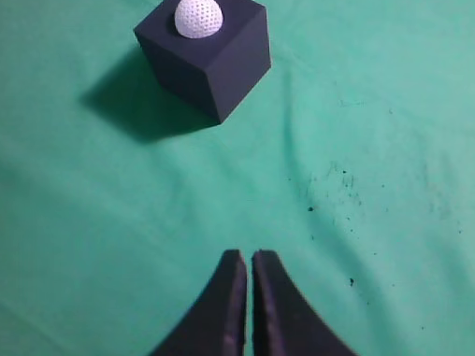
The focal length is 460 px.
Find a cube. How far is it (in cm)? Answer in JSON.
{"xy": [210, 71], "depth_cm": 36.4}
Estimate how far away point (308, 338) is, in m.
0.077
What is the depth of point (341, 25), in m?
0.473
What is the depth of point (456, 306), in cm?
33.6
